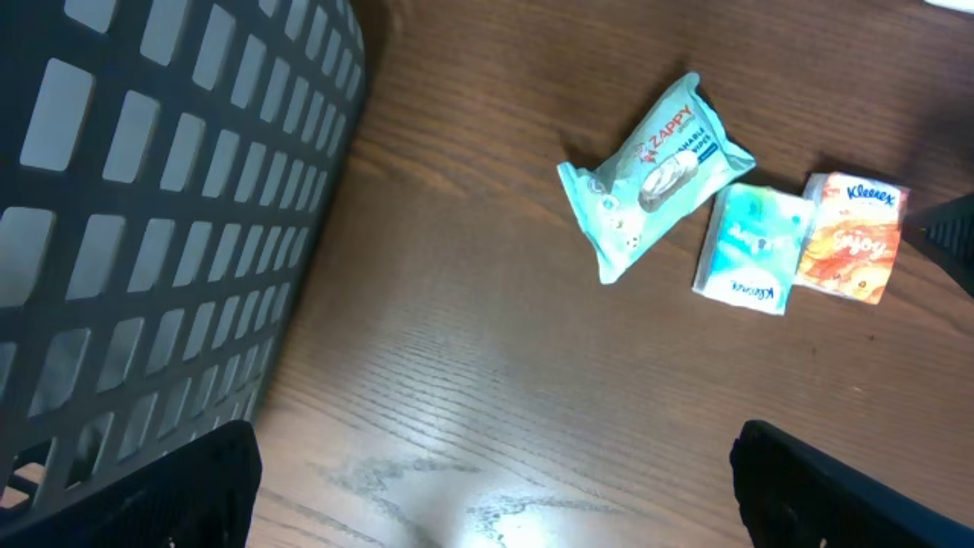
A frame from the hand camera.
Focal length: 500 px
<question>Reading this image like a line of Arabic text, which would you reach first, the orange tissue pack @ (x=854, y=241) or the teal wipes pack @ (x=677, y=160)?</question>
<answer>the orange tissue pack</answer>
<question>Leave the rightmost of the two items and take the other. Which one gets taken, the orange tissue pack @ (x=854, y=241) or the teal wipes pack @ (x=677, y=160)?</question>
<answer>the teal wipes pack</answer>
